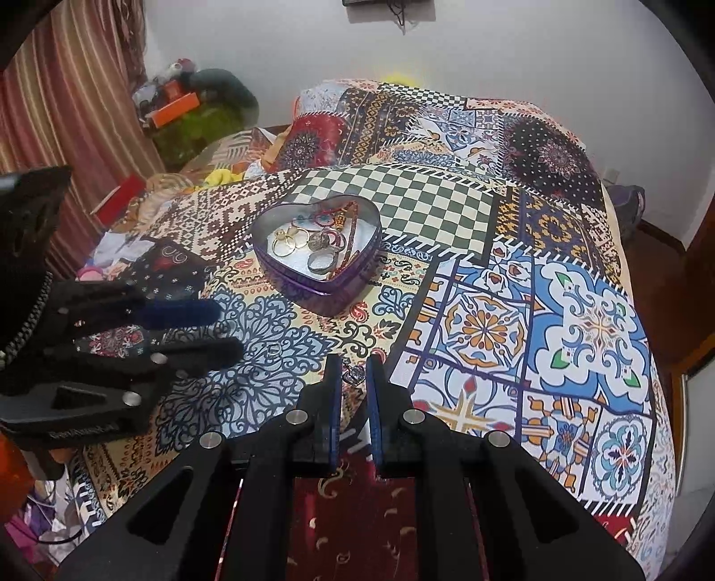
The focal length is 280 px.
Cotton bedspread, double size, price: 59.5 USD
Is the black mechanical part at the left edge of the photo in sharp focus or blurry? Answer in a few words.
Blurry, out of focus
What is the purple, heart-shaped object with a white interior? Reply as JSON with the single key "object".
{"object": "jewelry box"}
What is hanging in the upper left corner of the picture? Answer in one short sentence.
A striped curtain is hanging there.
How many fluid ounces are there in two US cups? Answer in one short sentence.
There are 16 fluid ounces in two US cups.
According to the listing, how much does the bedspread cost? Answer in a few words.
59.5 USD
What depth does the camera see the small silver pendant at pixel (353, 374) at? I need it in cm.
15.2 centimetres.
